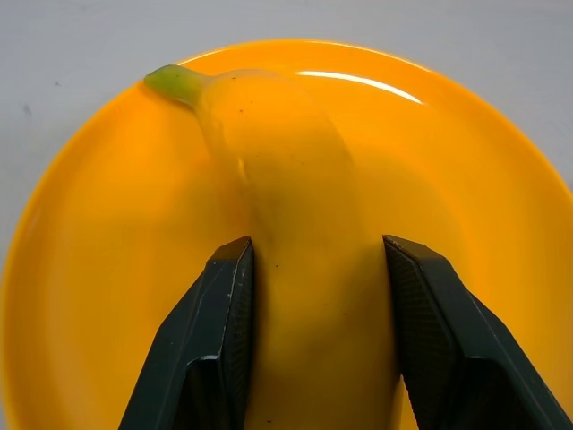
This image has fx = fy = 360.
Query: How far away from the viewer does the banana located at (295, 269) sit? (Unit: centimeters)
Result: Roughly 8.5 cm from the viewpoint.
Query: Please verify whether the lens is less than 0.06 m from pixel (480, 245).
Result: Nope.
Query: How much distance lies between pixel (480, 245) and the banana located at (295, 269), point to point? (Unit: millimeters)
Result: ~86 mm
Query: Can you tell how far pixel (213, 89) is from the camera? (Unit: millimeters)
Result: I'd say 121 mm.
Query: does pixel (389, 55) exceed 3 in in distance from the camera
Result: Yep.
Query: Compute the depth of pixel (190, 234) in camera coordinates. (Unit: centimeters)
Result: 12.8 cm, roughly.
